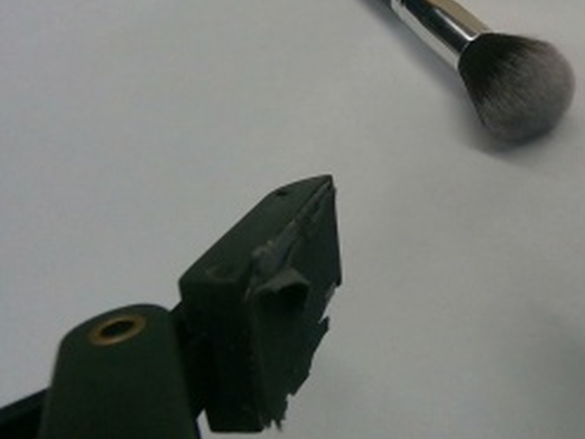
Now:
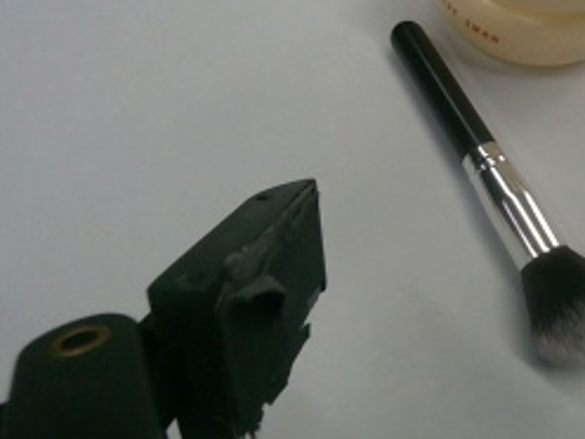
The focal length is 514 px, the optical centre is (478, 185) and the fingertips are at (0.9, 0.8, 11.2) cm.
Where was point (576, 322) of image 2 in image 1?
[512, 70]
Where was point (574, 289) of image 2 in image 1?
[507, 48]
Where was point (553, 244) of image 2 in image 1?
[476, 34]
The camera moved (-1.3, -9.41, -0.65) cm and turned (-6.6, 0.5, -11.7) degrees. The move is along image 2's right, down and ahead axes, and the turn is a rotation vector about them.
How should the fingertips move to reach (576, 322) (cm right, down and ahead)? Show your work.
In image 1: (512, 70)
Lens distortion: small
With the camera's turn undone = (512, 70) rotated by (6.6, -0.5, 11.7) degrees = (538, 16)
Disparity in y = 16 - 322 = -306 px
Pixels from centre = 16 - 185 = -169 px
Depth = (focal length × move down - pixels from centre × move ahead) / disparity = (514 × (-9.41) - (-169) × (-0.65)) / (-306) = (-4836.74 - 109.85) / (-306) = -4946.59 / (-306) = 16.2 cm
Right of the camera = (x - centre x) × depth / focal length = (576 - 478) × 16.2 / 514 = 3.1 cm
Down from the camera = (y - centre y) × depth / focal length = (322 - 185) × 16.2 / 514 = 4.3 cm
From the fingertips = (right, down, depth) - fingertips = (3.1, 4.3, 16.2) - (0.9, 0.8, 11.2) = (2.2, 3.5, 5.0) cm
If I closed now, would that point be between the fingertips? no
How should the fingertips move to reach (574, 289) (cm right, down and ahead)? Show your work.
In image 1: (507, 48)
Lens distortion: small
With the camera's turn undone = (507, 48) rotated by (6.6, -0.5, 11.7) degrees = (538, -8)
Disparity in y = -8 - 289 = -297 px
Pixels from centre = -8 - 185 = -193 px
Depth = (focal length × move down - pixels from centre × move ahead) / disparity = (514 × (-9.41) - (-193) × (-0.65)) / (-297) = (-4836.74 - 125.45) / (-297) = -4962.19 / (-297) = 16.7 cm
Right of the camera = (x - centre x) × depth / focal length = (574 - 478) × 16.7 / 514 = 3.1 cm
Down from the camera = (y - centre y) × depth / focal length = (289 - 185) × 16.7 / 514 = 3.4 cm
From the fingertips = (right, down, depth) - fingertips = (3.1, 3.4, 16.7) - (0.9, 0.8, 11.2) = (2.2, 2.6, 5.5) cm
If I closed now, would that point be between the fingertips? no
